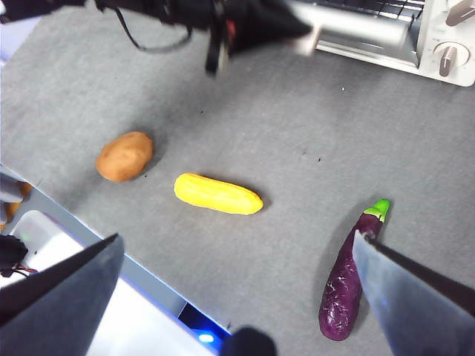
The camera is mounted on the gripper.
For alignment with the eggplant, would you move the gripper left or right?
The eggplant? right.
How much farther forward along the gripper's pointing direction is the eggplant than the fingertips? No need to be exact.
The eggplant: 19cm.
